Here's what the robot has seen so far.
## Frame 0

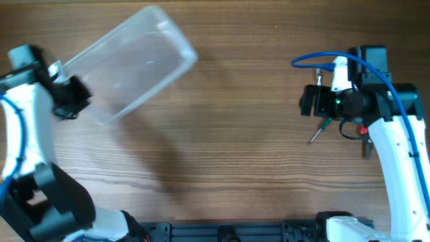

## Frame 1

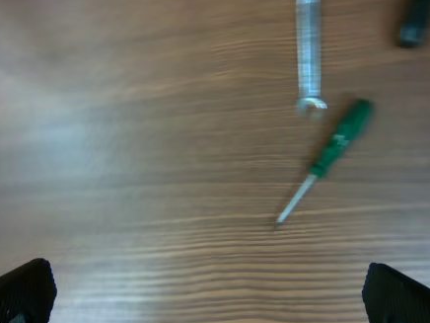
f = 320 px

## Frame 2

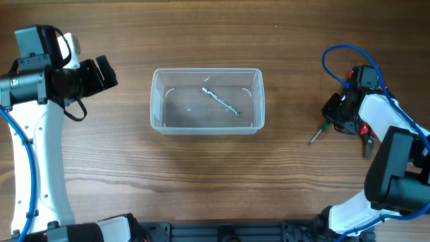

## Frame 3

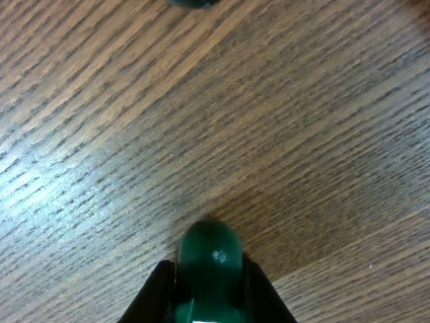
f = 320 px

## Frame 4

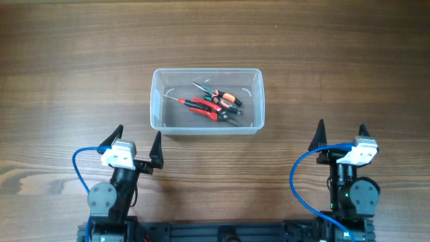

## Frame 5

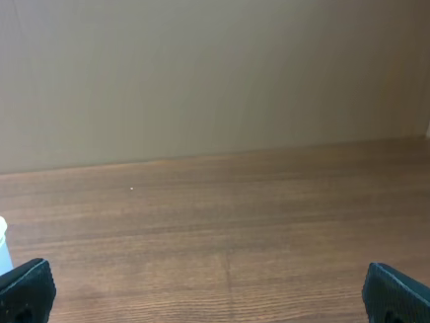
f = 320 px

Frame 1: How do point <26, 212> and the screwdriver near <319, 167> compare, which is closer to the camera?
The screwdriver near <319, 167>.
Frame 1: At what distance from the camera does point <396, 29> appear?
26 centimeters.
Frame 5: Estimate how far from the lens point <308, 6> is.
55 centimeters.
